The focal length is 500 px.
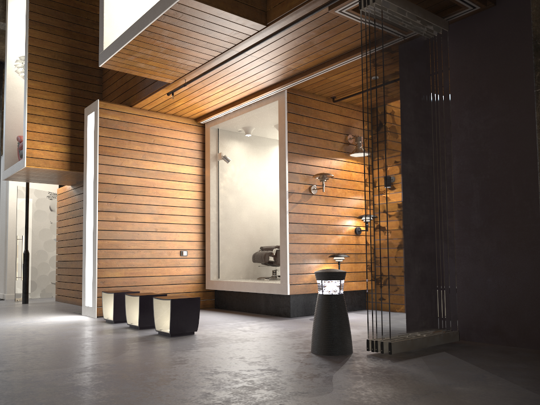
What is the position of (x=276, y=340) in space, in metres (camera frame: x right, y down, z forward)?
(0.06, 1.33, 4.81)

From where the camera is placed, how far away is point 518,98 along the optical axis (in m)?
4.46

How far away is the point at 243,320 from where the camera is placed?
21.0 feet

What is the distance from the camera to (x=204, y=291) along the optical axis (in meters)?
8.06

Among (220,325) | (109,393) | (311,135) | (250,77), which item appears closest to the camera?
(109,393)

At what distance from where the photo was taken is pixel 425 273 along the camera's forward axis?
426 cm

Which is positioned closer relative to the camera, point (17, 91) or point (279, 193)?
point (279, 193)

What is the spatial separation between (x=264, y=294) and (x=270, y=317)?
0.46m

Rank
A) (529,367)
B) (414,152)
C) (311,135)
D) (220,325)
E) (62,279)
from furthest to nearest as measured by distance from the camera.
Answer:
(62,279) → (311,135) → (220,325) → (414,152) → (529,367)

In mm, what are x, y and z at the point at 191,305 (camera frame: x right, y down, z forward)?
(-822, 1068, 5207)

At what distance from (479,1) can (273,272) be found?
4.89 metres

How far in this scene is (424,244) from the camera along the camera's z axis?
429 cm

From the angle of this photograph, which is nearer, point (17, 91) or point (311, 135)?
point (311, 135)

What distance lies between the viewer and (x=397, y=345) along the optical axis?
3.93 meters

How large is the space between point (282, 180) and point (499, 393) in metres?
4.26

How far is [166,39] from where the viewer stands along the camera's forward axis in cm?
531

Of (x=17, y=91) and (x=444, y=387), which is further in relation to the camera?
(x=17, y=91)

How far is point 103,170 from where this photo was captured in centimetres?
721

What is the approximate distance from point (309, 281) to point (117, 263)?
9.07ft

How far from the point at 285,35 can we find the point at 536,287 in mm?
3371

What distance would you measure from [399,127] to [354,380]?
6.92 feet

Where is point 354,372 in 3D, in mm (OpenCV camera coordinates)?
(576, 1164, 3404)

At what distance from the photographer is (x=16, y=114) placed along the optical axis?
9040 millimetres
